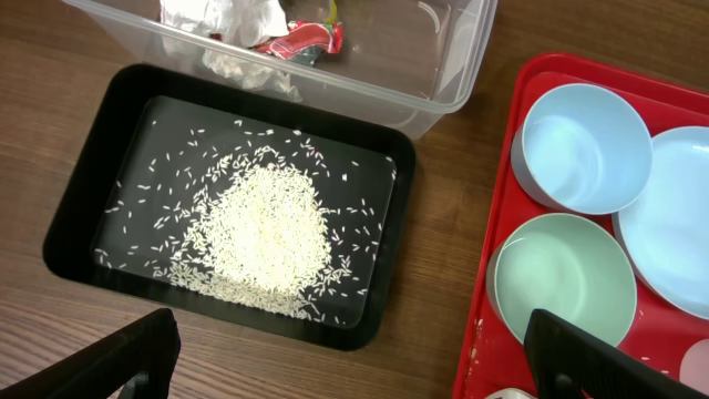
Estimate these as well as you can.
Question: What lateral offset separates the light-blue bowl at pixel (x=660, y=226) from the gripper's fingertips, in mm?
Answer: 302mm to the right.

Question: Camera distance of the light-blue bowl at pixel (x=660, y=226), in mm?
Answer: 351mm.

